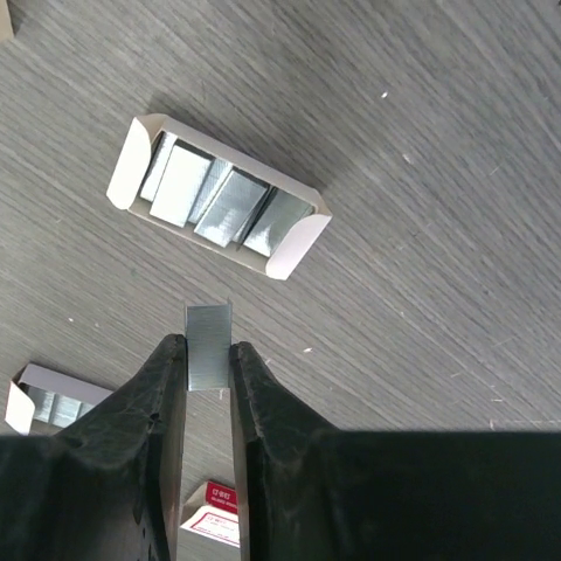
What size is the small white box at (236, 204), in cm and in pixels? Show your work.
True span ≈ 6.6 cm
Edges: (120, 152), (315, 240)
Span in pixels = √((315 - 120)² + (240 - 152)²) = 214 px
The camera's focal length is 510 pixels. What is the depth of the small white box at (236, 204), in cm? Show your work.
Distance = focal length · true span / span in pixels = 510 · 6.6 / 214 = 15.7 cm
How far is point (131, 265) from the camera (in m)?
0.197
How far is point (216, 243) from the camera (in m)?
0.169
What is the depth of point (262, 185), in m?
0.153
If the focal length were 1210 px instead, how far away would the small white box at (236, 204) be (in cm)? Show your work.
Distance = focal length · true span / span in pixels = 1210 · 6.6 / 214 = 37.3 cm
